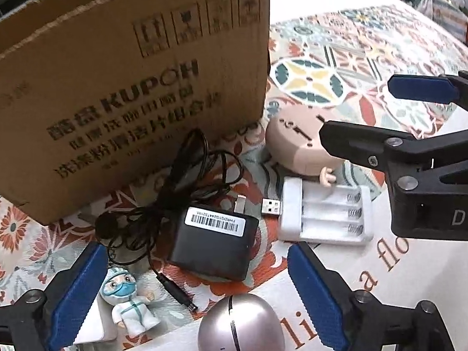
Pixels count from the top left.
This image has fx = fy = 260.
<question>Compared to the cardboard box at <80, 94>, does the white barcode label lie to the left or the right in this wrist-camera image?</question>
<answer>right</answer>
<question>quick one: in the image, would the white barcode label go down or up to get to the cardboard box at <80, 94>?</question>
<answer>up</answer>
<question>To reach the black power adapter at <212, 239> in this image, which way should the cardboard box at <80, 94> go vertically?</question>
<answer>down</answer>
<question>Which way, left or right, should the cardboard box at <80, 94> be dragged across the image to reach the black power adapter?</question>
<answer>right</answer>
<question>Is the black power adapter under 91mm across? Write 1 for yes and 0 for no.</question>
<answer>1</answer>
